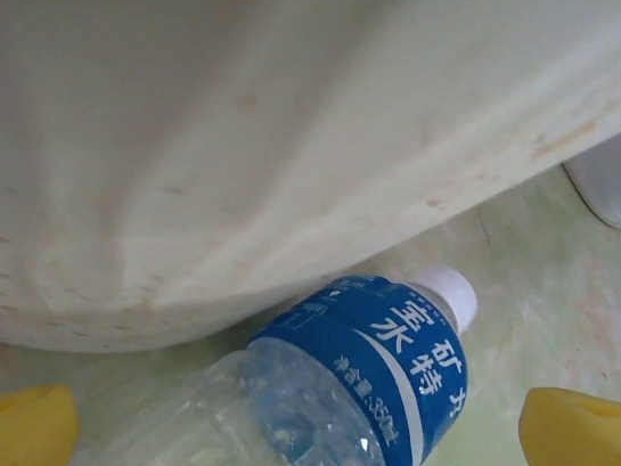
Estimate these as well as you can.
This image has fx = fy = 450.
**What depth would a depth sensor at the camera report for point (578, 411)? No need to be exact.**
Point (578, 411) lies at roughly 8 centimetres from the camera.

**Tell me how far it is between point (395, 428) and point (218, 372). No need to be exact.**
In the real scene, point (395, 428) and point (218, 372) are separated by 7 centimetres, point to point.

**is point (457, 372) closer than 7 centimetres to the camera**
no

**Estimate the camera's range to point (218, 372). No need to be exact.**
In camera coordinates, point (218, 372) has a depth of 16 centimetres.

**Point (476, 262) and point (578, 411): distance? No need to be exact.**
A straight line from point (476, 262) to point (578, 411) would be 19 centimetres long.

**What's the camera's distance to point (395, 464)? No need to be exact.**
Point (395, 464) lies at roughly 12 centimetres from the camera.

